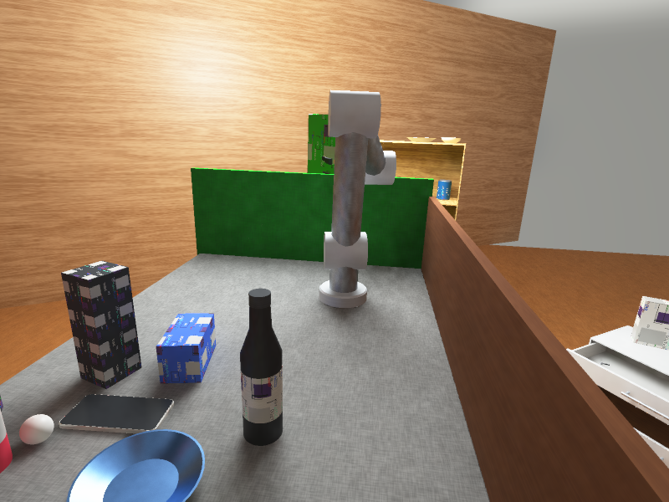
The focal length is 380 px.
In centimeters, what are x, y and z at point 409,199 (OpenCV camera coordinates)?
(24.8, -17.1, 127.0)

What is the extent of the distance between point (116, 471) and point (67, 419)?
0.497 feet

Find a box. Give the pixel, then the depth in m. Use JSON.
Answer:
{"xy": [186, 348], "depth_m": 0.674}

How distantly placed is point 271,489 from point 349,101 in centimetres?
72.2

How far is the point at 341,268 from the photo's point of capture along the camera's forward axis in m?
1.004

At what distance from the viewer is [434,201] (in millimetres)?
1176

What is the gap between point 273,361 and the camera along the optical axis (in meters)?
0.530

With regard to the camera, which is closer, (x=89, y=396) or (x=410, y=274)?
(x=89, y=396)

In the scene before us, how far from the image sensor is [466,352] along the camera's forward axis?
2.158 feet

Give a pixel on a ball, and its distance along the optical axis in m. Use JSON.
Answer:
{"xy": [36, 429], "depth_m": 0.538}

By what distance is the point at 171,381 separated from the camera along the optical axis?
691 millimetres

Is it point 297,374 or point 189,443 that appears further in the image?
point 297,374

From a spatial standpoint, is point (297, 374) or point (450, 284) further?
point (450, 284)

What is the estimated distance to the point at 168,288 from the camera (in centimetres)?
110.1

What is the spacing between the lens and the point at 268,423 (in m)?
0.554

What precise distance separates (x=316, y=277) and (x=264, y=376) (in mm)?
700

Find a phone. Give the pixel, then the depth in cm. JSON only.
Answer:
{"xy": [117, 414], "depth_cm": 60.2}

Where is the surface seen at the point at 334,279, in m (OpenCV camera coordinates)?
(-0.001, 0.077, 1.023)

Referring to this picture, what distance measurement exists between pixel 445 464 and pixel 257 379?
29.2 cm

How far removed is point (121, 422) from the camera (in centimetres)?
58.7
